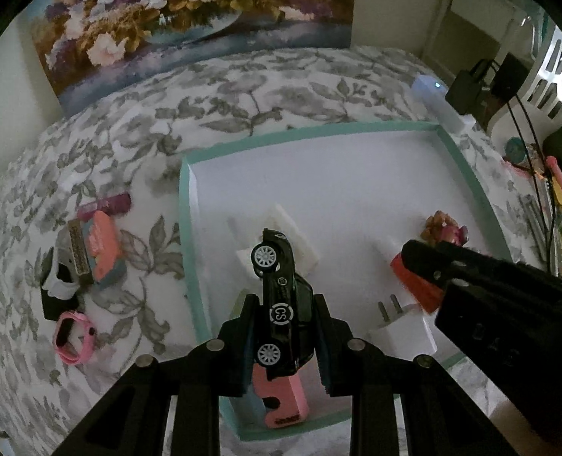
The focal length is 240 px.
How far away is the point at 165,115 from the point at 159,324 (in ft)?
0.83

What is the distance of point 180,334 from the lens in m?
0.16

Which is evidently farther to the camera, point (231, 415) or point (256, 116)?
point (256, 116)

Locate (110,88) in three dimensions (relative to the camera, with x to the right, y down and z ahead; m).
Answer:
(-0.323, -0.273, 0.298)

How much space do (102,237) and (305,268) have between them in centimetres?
18.4

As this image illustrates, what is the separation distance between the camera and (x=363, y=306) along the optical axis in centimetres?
16.8

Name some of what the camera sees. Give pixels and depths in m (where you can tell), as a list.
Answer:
- pink block [283, 402]: 0.124 m
- black toy car [281, 303]: 0.097 m
- pink watch [74, 338]
- purple stick [112, 204]: 0.198 m

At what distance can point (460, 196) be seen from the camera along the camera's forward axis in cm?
21.0

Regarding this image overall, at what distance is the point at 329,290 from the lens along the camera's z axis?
17.3cm

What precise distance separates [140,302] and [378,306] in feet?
0.66

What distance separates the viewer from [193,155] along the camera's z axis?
0.19m

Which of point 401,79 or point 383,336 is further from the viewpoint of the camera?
point 401,79

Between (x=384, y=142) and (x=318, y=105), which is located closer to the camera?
(x=384, y=142)

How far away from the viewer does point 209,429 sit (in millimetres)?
41

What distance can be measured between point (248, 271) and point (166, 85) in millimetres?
328

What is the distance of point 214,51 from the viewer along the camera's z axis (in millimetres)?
313

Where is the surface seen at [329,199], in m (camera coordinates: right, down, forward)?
(0.043, -0.026, 0.204)

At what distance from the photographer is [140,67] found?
291 mm
